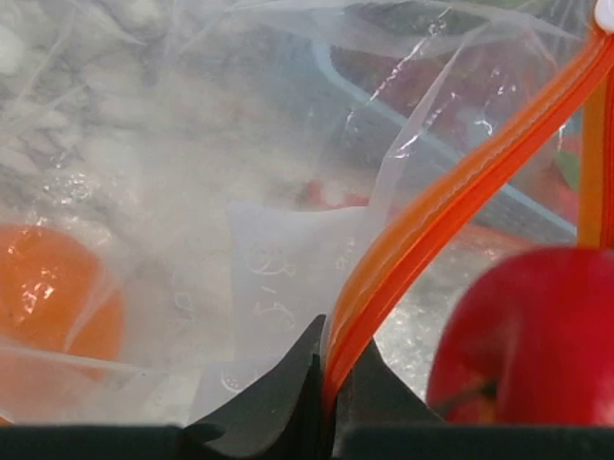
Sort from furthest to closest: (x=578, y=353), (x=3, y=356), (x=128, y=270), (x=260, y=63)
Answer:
(x=260, y=63) → (x=128, y=270) → (x=3, y=356) → (x=578, y=353)

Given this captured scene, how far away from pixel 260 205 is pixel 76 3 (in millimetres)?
129

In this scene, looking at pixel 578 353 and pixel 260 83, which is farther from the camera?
pixel 260 83

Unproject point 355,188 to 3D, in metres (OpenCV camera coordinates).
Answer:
(0.029, -0.024, 0.331)

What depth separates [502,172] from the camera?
4.67 inches

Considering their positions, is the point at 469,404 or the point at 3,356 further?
the point at 3,356

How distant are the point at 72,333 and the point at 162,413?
0.211 feet

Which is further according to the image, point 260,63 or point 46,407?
point 260,63

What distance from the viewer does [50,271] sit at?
0.871 ft

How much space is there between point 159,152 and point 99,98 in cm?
3.7

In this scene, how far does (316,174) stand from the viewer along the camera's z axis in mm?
327

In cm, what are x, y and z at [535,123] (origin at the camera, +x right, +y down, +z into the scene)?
(5.2, -2.4, 12.4)

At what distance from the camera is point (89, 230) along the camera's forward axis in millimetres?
280

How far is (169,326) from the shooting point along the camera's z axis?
0.299m

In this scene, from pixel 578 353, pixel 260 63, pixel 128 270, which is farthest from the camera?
pixel 260 63

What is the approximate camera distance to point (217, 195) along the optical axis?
1.019ft

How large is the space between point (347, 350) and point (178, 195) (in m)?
0.211

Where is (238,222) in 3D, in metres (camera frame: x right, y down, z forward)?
(-0.037, -0.004, 0.314)

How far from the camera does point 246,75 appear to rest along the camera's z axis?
31.6 cm

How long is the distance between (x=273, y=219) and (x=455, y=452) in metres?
0.289

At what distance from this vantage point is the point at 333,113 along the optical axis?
31.8 cm

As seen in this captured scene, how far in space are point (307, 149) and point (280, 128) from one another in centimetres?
1.9

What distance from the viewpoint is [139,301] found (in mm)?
291
